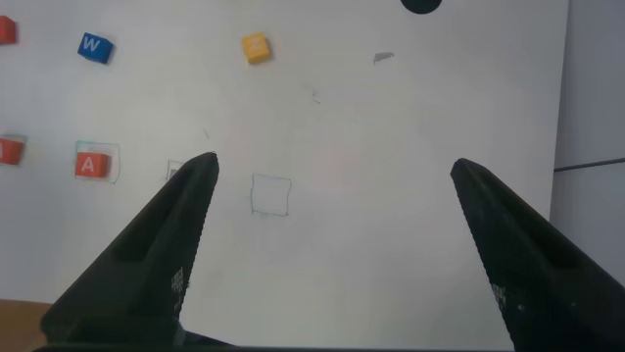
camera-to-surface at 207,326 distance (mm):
395
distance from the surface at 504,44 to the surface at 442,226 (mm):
258
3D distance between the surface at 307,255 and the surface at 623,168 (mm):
369
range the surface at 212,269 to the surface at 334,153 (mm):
215
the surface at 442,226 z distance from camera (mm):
407
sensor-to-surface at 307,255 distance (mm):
403
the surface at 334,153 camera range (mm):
413
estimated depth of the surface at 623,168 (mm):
348
